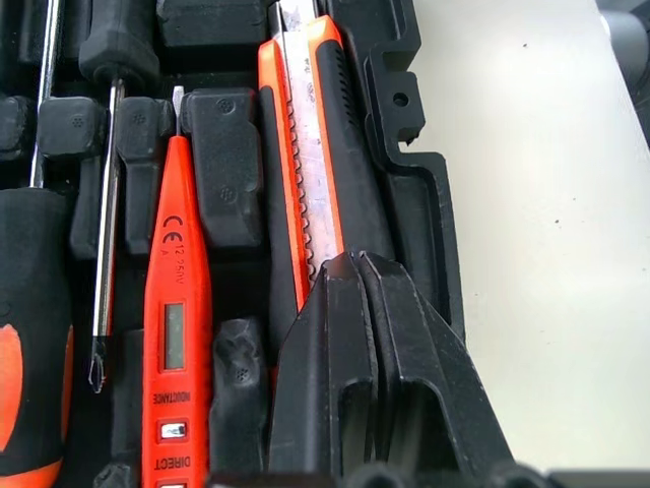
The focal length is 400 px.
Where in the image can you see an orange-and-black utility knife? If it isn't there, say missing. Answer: (306, 153)
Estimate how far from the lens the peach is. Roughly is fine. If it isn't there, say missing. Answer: missing
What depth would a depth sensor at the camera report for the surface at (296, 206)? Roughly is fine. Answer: 0.11 m.
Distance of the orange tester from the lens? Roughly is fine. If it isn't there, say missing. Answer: 0.10 m.
